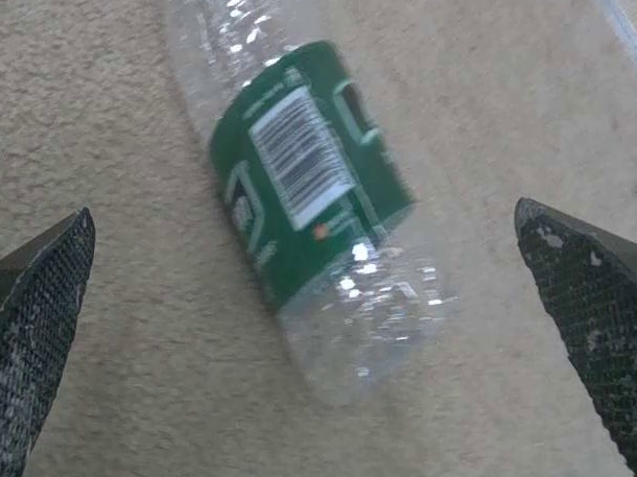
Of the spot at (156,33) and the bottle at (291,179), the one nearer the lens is the bottle at (291,179).
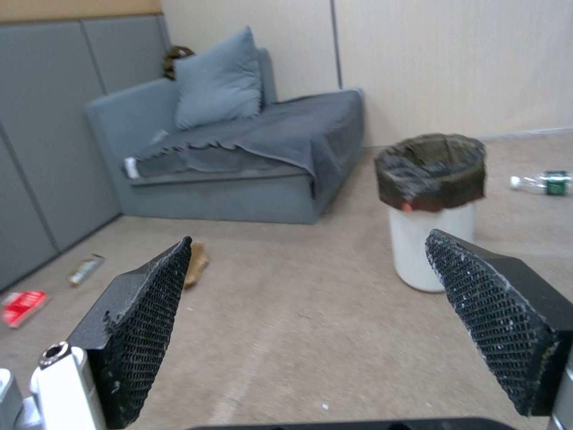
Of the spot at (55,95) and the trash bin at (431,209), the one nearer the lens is the trash bin at (431,209).
